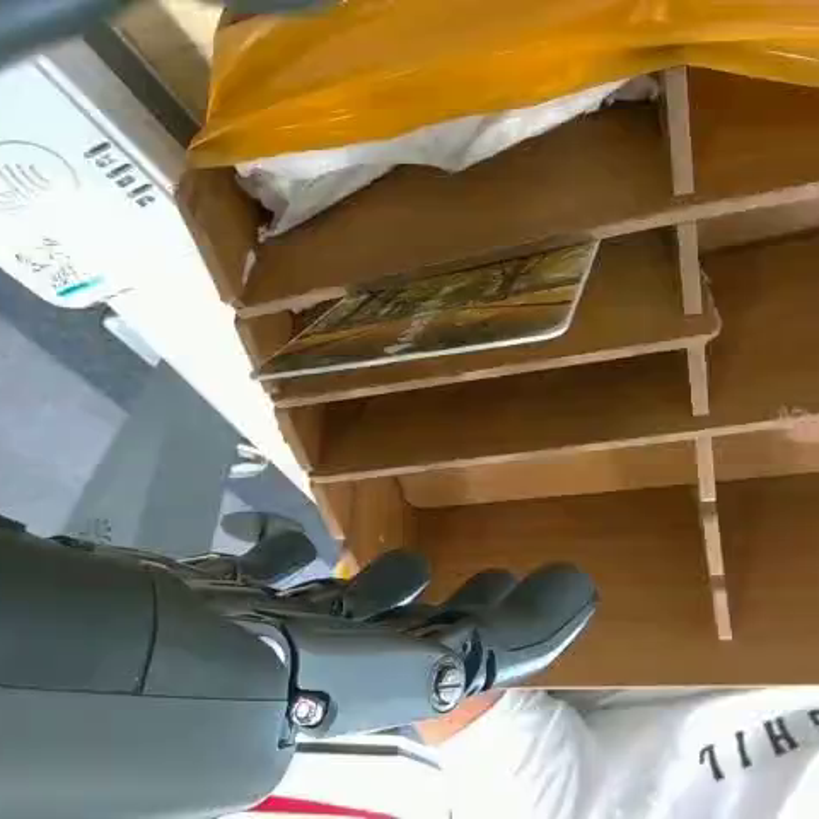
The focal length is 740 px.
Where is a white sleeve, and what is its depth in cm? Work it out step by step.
Pixel: (517, 763)
Edges: (439, 755), (599, 755)
Apparent span = 599 - 439 = 160 px
Physical span ≈ 15.2 cm
Depth = focal length × physical span / apparent span = 740 × 15.2 / 160 = 70.3 cm
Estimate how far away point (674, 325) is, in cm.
15.5
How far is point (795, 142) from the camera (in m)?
0.140
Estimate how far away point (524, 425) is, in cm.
18.3
